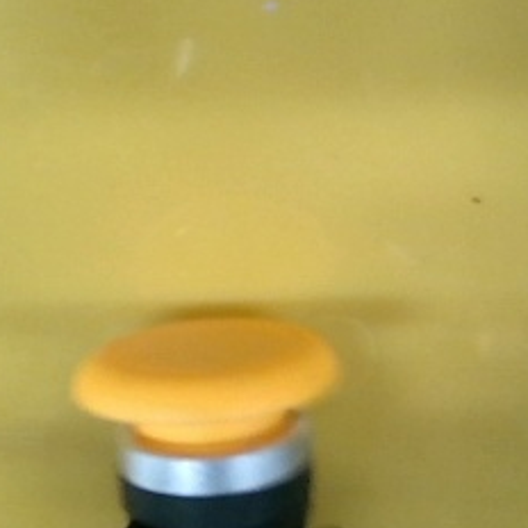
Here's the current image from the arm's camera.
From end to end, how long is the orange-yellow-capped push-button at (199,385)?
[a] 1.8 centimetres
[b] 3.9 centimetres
[b]

